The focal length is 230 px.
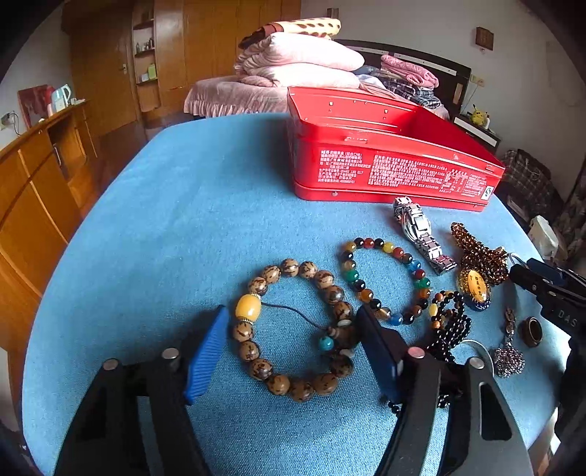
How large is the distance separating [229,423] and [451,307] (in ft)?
0.497

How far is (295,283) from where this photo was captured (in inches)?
5.33

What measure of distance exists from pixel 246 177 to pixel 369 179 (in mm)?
118

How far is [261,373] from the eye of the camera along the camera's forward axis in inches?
3.66

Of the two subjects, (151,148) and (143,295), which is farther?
(151,148)

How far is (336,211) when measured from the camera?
0.182m

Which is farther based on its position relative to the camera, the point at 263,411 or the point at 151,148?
the point at 151,148

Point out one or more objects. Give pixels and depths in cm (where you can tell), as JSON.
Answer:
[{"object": "blue table", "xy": [183, 205], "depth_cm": 18.3}, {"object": "multicoloured bead bracelet", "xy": [366, 293]}, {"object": "brown ring", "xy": [531, 331]}, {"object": "empty red tin box", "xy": [388, 154], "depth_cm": 15.6}, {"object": "large brown bead bracelet", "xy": [332, 293]}, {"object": "steel watch", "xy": [418, 227], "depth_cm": 15.7}]

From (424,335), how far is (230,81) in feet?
5.450

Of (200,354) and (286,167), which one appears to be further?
(286,167)

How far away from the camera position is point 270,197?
0.629ft

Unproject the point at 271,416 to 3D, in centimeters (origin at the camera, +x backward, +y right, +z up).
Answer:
(-8.4, -1.0, -7.8)

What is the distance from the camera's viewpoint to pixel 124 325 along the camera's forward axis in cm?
10.6

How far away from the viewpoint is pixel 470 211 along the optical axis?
20.2cm

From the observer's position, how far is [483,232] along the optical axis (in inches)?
7.06

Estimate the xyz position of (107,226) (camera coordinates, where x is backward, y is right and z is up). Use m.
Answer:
(-0.163, -0.180, 0.022)

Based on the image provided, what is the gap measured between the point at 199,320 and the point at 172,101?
3.405 m

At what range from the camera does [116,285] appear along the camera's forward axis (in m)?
0.124
